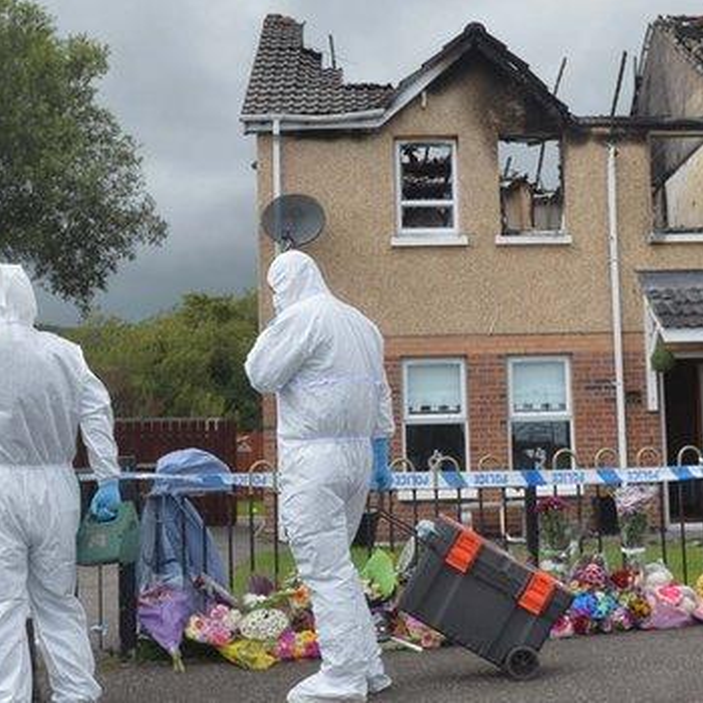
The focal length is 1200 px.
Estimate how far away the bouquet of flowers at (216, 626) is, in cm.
662.9
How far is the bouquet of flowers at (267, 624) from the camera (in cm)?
668.8
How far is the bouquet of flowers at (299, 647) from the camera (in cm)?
672.3
